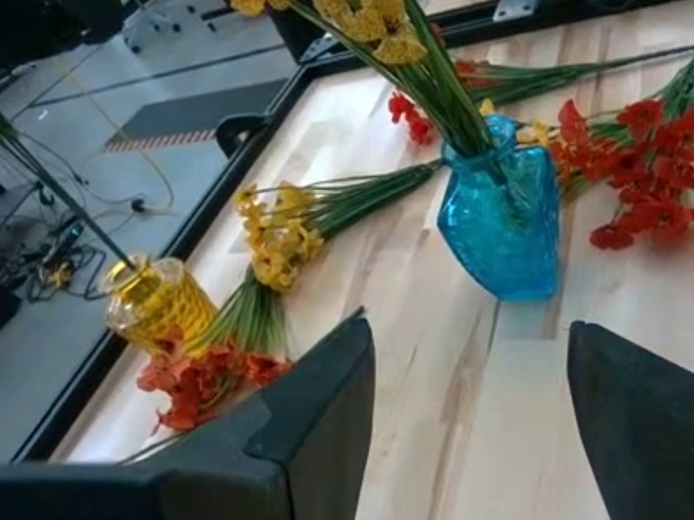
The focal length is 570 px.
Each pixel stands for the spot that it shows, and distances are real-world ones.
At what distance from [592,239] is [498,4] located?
17.33 inches

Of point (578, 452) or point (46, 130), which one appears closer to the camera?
point (578, 452)

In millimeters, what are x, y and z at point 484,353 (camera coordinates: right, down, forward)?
(93, 64, 378)

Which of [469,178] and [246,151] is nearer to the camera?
[469,178]

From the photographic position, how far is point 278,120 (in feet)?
2.50

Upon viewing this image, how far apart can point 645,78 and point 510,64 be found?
0.540 ft

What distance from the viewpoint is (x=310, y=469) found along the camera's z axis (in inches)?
2.66

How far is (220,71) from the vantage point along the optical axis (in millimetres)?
3819

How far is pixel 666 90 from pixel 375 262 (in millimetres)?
274

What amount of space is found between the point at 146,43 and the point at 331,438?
18.765ft

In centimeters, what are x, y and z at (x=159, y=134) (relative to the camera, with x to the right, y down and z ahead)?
(-109.1, -74.2, 349.2)

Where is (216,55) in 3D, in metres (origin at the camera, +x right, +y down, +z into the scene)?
(-0.897, -1.437, 4.093)

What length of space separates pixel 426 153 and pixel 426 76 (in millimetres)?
299

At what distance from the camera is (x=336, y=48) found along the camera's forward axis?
82.2cm

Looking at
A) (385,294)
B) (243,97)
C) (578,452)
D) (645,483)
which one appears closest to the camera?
(645,483)

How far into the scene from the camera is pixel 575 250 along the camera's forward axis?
400 mm

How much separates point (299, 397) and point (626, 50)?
1.956ft

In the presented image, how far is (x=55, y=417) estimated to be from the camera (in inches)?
20.57

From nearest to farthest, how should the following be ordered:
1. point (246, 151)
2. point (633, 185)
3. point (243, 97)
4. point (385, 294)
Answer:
point (633, 185) < point (385, 294) < point (246, 151) < point (243, 97)

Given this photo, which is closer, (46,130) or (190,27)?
(46,130)

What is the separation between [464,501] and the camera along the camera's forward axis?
1.042 ft

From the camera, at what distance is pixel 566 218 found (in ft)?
1.39

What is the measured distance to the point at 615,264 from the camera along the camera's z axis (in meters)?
0.37
